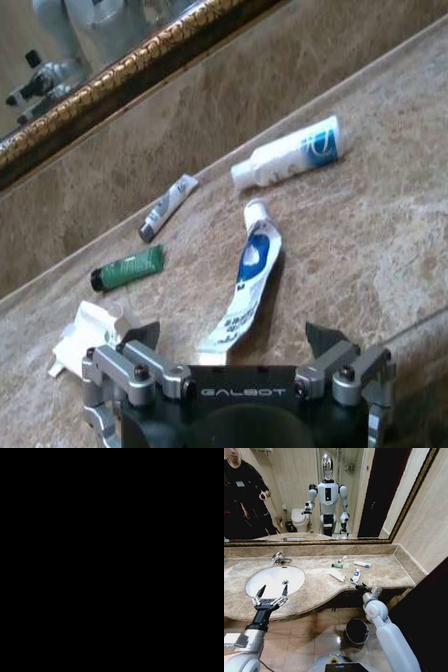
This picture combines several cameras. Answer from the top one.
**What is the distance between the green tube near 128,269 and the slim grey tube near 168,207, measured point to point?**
~105 mm

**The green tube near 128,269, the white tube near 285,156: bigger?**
That's the white tube.

